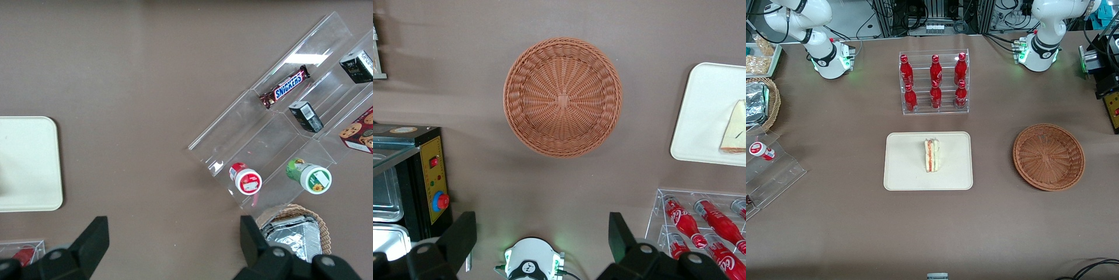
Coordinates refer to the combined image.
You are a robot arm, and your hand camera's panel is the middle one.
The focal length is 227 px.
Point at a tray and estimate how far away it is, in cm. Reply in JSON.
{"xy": [702, 116], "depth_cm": 61.1}
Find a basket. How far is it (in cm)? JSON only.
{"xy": [562, 105], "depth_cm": 60.0}
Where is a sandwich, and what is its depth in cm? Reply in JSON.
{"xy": [735, 133], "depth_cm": 60.8}
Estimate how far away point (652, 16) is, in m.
0.540
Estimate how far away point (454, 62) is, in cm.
58.4
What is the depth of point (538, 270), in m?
0.639
